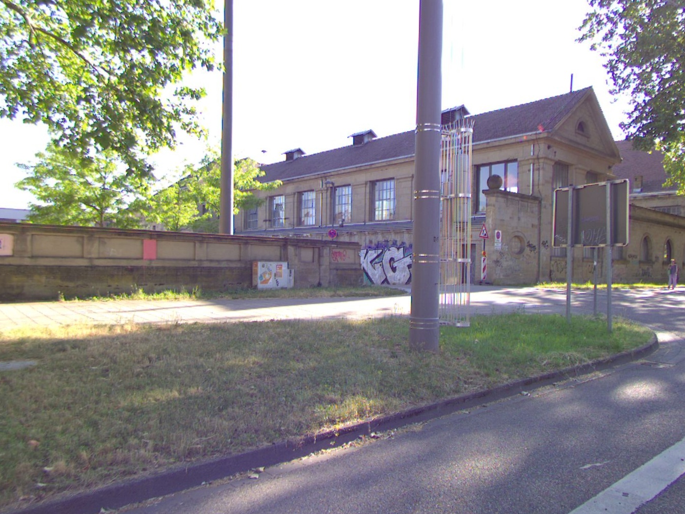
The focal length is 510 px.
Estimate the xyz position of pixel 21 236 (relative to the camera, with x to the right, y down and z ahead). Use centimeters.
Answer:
(-748, -46, 1152)

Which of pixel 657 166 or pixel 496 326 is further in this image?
pixel 657 166

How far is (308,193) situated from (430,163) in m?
36.9

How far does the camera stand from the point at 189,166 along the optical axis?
2336 centimetres

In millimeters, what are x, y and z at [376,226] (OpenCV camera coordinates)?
(2026, -1773, 31310)

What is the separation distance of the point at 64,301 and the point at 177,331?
4.76 metres

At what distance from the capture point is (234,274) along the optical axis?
15.3m

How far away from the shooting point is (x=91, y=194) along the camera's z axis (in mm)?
17996

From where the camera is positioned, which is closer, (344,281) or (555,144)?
(344,281)

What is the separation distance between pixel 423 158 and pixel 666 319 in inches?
352

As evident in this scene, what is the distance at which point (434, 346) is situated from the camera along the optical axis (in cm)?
752

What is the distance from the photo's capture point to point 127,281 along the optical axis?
13.1m

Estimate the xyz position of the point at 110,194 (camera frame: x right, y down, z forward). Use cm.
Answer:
(-861, -222, 1851)

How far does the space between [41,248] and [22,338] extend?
6109mm

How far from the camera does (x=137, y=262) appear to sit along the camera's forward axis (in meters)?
13.4

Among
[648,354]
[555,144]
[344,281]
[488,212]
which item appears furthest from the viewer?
[555,144]

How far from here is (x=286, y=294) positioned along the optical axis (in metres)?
14.1

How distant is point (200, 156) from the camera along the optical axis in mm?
22893

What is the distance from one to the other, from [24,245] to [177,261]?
378 centimetres

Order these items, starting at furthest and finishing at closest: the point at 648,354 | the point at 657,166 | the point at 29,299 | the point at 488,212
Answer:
the point at 657,166, the point at 488,212, the point at 29,299, the point at 648,354

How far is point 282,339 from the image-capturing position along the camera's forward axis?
25.5ft

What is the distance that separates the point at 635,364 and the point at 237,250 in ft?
35.9

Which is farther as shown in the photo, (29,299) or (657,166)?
(657,166)
